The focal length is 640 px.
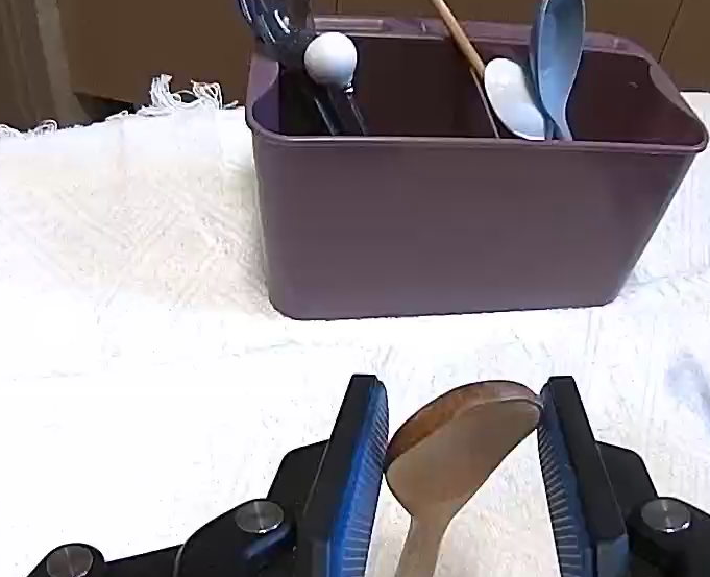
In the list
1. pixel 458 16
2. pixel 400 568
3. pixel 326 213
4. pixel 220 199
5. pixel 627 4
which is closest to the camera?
pixel 400 568

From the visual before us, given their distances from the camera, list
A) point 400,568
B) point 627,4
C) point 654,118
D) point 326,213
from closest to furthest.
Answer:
1. point 400,568
2. point 326,213
3. point 654,118
4. point 627,4

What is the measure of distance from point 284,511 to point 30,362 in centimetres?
23.1

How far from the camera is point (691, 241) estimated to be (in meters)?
0.348

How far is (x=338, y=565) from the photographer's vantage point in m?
0.080

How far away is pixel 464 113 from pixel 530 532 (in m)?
0.192

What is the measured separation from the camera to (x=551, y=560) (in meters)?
0.230

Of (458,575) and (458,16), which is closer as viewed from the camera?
(458,575)

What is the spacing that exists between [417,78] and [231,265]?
0.127 metres

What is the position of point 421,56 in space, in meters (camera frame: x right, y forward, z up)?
(0.028, 0.275, 0.104)

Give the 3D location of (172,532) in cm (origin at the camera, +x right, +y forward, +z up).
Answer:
(-7.3, 23.0, -9.4)

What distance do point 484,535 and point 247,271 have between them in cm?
16.4

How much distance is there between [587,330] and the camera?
0.994 feet

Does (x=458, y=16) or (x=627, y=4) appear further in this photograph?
(x=458, y=16)

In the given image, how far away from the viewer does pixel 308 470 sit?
0.101 meters

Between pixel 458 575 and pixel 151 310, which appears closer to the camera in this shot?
pixel 458 575

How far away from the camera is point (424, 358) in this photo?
289 mm

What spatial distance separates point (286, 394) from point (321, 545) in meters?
0.193

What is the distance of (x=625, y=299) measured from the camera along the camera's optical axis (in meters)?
0.317

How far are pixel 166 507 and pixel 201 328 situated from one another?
3.41 inches

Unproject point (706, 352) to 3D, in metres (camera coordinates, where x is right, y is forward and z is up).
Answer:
(0.180, 0.297, -0.037)

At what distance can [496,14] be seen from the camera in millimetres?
768

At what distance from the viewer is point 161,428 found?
0.844 feet
